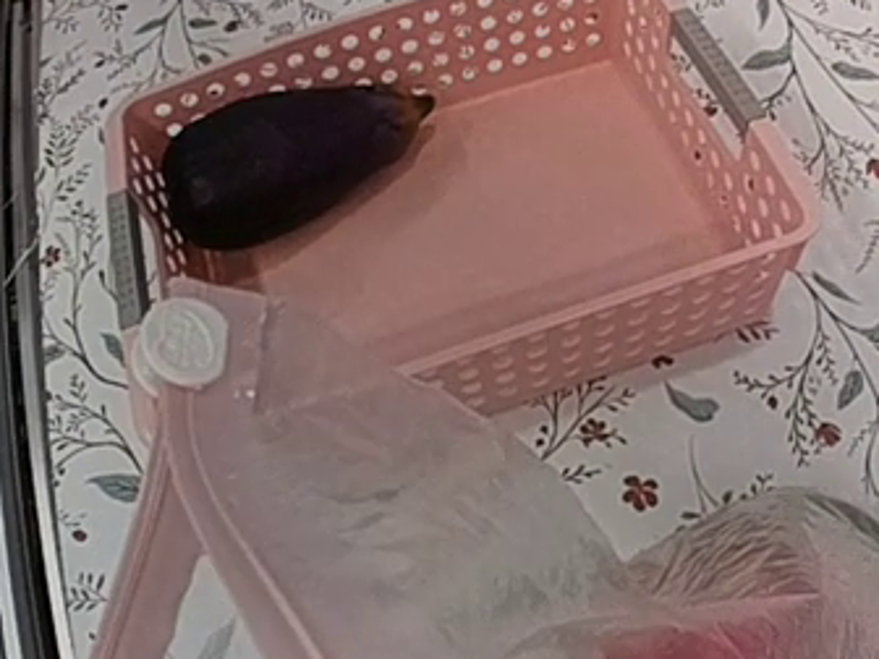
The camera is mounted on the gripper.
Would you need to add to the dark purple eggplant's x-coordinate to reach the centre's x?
yes
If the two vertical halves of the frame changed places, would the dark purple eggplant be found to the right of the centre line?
yes
